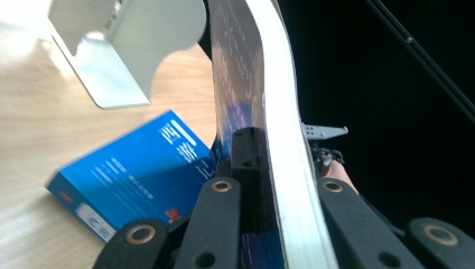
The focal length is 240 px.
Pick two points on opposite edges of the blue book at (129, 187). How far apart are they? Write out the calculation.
Physical size ≈ 17.3 cm
Edges: (77, 215), (206, 147)
Apparent size = √((206 − 77)² + (215 − 147)²) = 146 px
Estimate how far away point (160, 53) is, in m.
0.36
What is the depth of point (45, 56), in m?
0.31
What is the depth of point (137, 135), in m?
0.28
